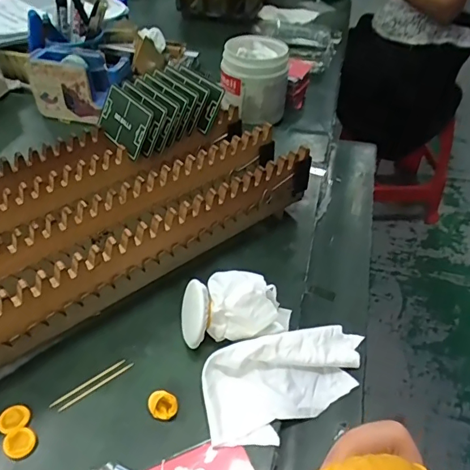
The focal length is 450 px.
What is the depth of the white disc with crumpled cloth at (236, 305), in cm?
38.0
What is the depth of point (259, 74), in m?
0.622
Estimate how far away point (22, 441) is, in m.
0.312
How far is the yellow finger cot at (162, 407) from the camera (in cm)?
33.0
